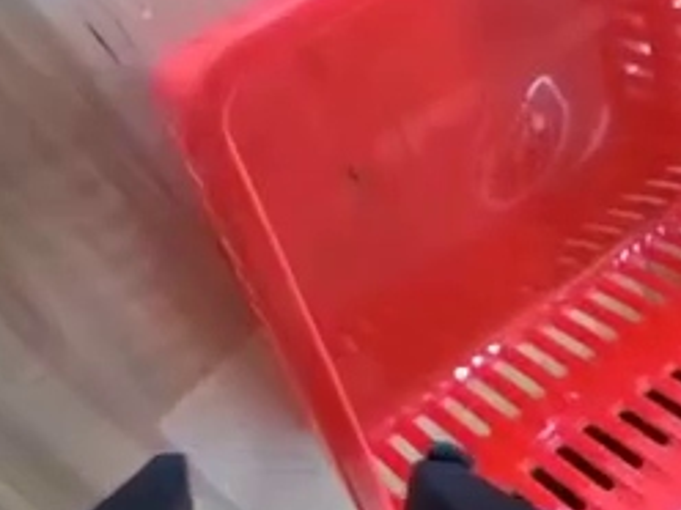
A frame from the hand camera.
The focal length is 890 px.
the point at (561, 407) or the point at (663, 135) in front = the point at (561, 407)
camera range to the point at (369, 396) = 18 cm
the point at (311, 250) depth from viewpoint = 17 cm
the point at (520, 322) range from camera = 19 cm
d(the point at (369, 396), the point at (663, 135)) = 9 cm
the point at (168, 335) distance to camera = 17 cm
